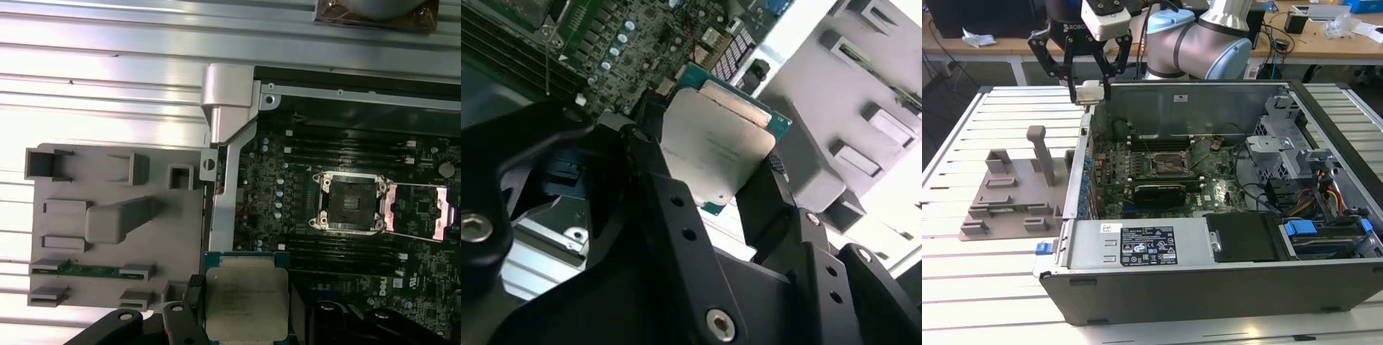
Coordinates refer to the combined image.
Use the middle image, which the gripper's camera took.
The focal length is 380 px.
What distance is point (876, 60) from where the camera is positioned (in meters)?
0.347

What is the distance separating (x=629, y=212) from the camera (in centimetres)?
9.3

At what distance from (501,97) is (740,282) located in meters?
0.319

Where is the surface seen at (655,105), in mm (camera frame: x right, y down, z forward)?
(-13, -24, 136)

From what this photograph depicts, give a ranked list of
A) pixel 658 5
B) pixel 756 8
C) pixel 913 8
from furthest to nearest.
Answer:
pixel 913 8 → pixel 658 5 → pixel 756 8

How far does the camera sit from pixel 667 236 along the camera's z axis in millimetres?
77

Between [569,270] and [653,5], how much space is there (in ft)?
0.711

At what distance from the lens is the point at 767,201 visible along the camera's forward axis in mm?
138

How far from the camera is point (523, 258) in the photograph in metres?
0.254

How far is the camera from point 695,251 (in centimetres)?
7.7

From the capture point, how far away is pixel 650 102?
0.137m

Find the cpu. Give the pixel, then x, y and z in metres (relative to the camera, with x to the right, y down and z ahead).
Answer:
(714, 147), at (0.009, -0.009, 0.144)

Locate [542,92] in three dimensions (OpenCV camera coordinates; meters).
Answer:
(-0.138, -0.074, 0.343)

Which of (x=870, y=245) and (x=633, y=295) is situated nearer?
(x=633, y=295)

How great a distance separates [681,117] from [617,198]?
0.156ft

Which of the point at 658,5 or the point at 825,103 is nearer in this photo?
the point at 658,5

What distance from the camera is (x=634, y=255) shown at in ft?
0.268

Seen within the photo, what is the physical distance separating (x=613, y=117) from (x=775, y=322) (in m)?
0.081
